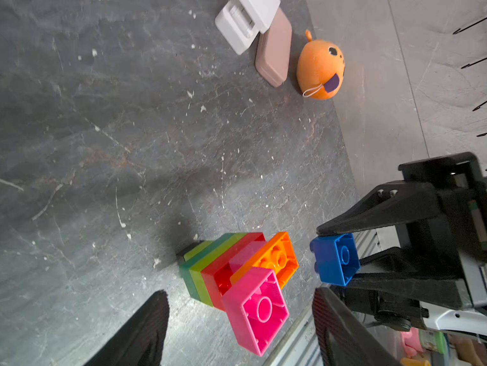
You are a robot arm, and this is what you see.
Query: What width must the gripper clear to close on the pink block at (253, 302) (centimeters)?
Result: 3.6
